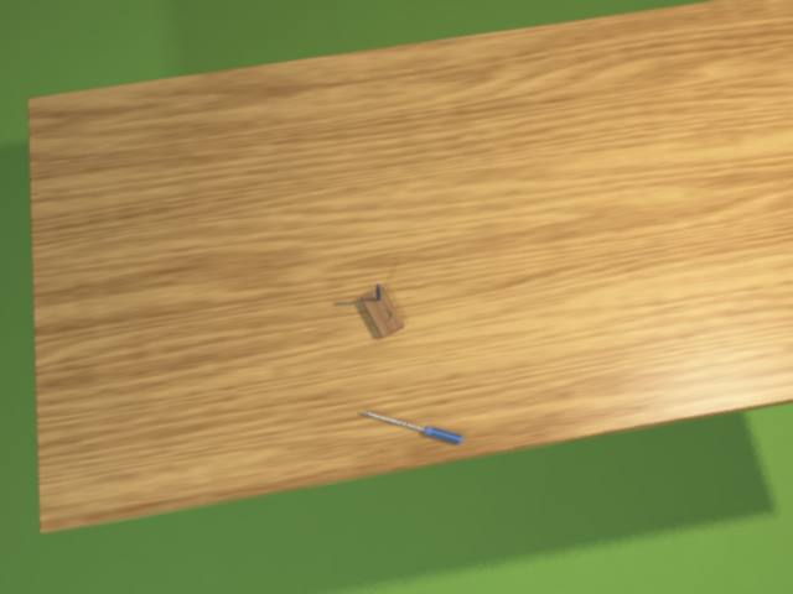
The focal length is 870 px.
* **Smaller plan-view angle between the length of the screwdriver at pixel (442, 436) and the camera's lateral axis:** 16°
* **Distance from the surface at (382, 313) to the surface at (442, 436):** 0.184 m
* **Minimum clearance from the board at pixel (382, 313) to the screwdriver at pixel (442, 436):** 0.102 m
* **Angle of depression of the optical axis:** 69°
